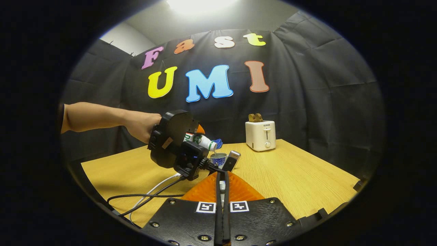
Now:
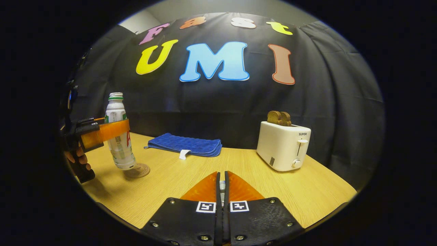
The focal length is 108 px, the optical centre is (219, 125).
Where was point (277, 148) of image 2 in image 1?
[253, 136]
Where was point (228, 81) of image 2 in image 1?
[220, 98]
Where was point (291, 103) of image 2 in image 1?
[268, 104]
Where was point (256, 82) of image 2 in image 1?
[239, 95]
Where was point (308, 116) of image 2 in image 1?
[283, 112]
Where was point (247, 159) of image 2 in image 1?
[239, 148]
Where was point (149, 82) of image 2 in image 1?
[162, 103]
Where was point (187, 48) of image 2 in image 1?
[186, 74]
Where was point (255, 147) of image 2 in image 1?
[245, 140]
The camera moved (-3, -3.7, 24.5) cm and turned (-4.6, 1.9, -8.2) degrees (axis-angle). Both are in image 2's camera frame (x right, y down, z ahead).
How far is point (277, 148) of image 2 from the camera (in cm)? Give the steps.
Same point in image 1: (253, 136)
Lens distortion: too large to triangulate
Depth by eye ≈ 29.3 cm
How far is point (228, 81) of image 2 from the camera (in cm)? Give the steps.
Same point in image 1: (220, 98)
Lens distortion: too large to triangulate
Depth by eye ≈ 48.2 cm
